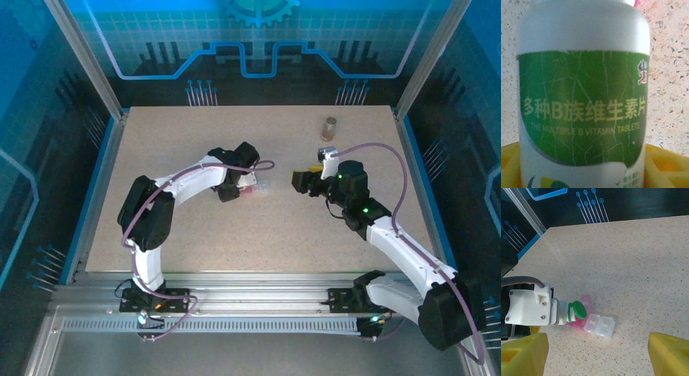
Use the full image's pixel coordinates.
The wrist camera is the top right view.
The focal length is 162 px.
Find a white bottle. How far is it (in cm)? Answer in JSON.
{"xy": [584, 93], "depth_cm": 4.6}
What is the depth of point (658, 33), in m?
0.11
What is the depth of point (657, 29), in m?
0.11
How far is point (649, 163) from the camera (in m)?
0.06
